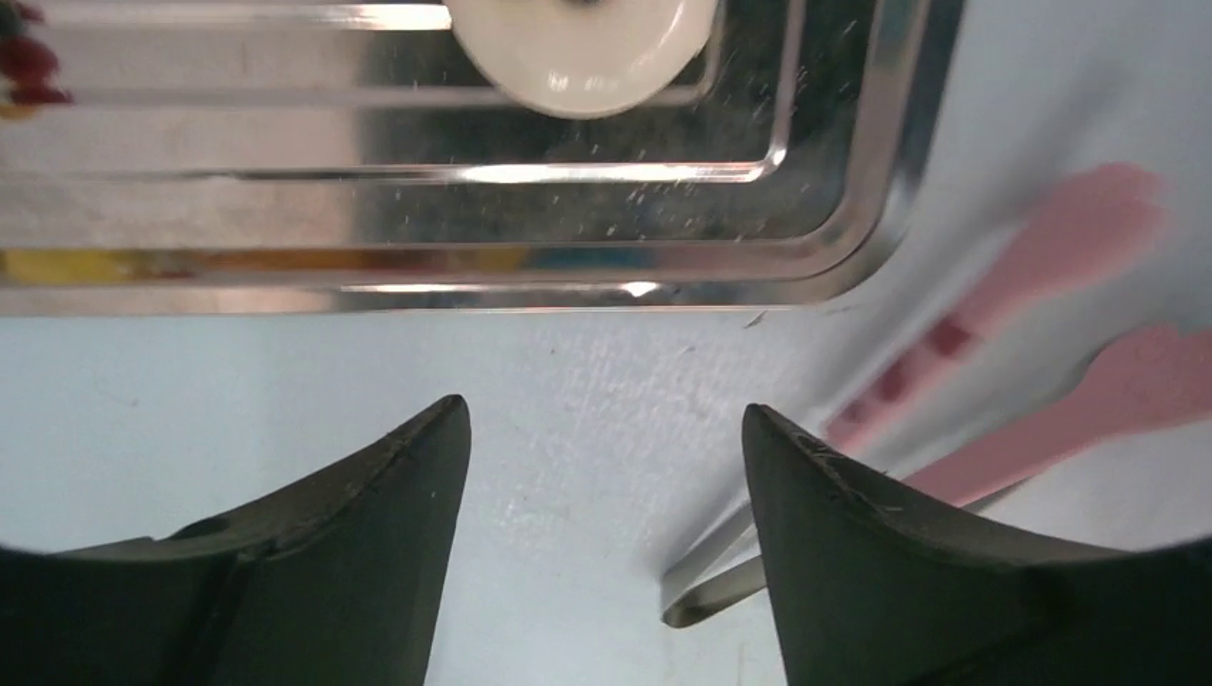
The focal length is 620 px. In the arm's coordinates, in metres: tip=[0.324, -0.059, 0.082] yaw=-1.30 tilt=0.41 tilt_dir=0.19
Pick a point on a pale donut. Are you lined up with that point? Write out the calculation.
Pale donut: at (578, 56)
Where the gripper would land: (596, 309)
Offset right in the image ≈ -0.004 m
Offset up in the image ≈ 0.079 m
Image right, in the arm's axes = (cos(yaw), sin(yaw)) = (cos(-1.30), sin(-1.30)) = (0.267, -0.964)
Image up, in the arm's axes = (-sin(yaw), cos(yaw)) = (0.964, 0.267)
Move = offset right * image right + offset up * image up = -0.004 * (0.267, -0.964) + 0.079 * (0.964, 0.267) = (0.075, 0.025) m
New position = tip + move = (0.324, -0.059) + (0.075, 0.025) = (0.399, -0.034) m
Length of the move = sqrt(0.075^2 + 0.025^2) = 0.079 m
Lined up (within 0.02 m)? 0.079 >= 0.02, so no
